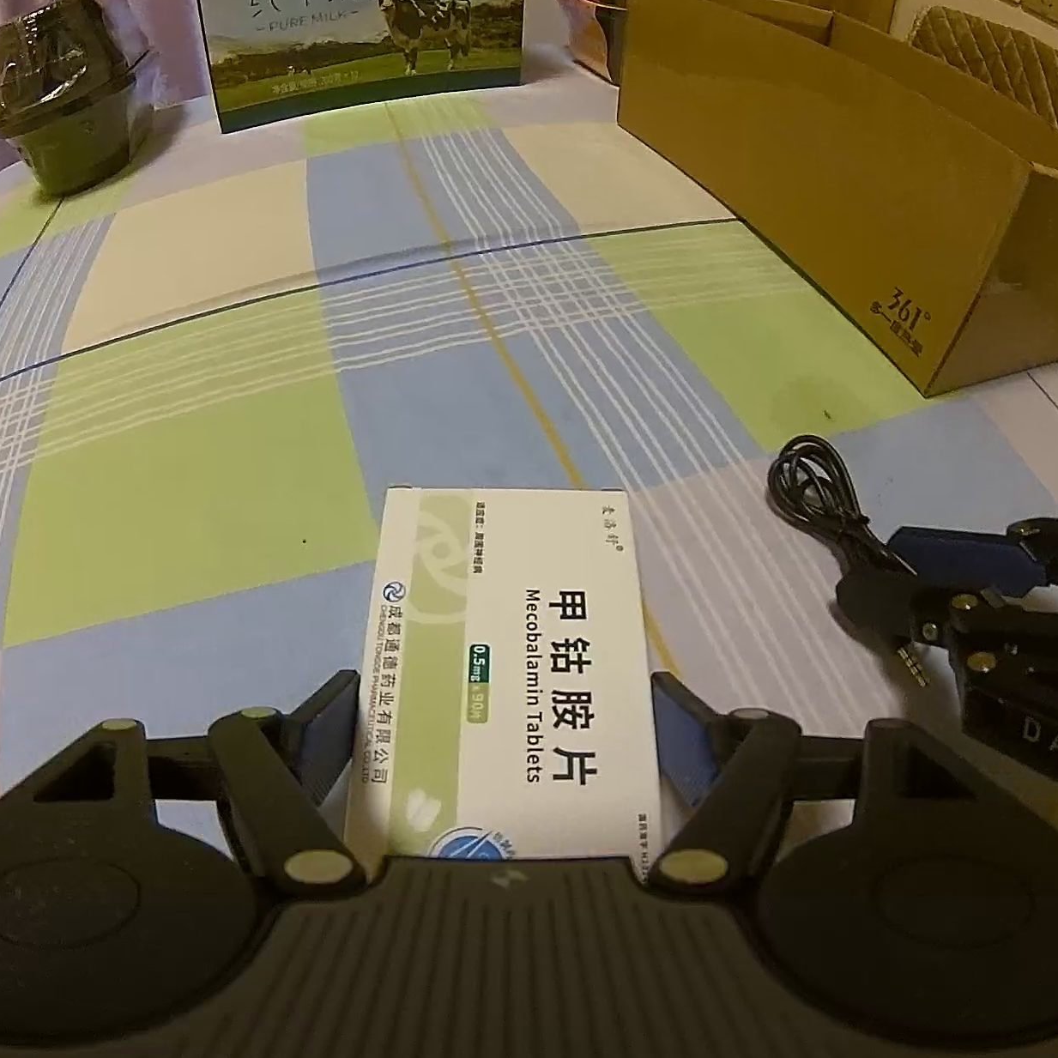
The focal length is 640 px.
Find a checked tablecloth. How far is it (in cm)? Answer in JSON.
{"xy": [194, 395], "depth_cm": 24.9}
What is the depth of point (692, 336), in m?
0.28
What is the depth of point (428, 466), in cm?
22.6
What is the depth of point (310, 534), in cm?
20.8
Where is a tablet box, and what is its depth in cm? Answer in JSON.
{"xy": [511, 662], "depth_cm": 14.9}
